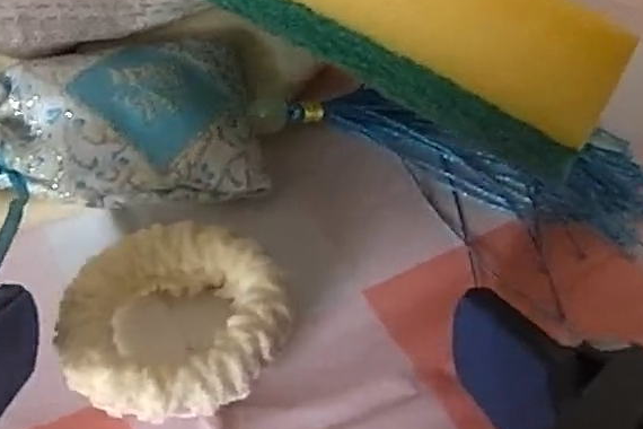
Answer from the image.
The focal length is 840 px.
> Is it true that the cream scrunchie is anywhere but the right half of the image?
yes
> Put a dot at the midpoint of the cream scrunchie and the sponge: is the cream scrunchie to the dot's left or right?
left
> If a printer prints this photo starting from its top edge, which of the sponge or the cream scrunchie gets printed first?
the sponge
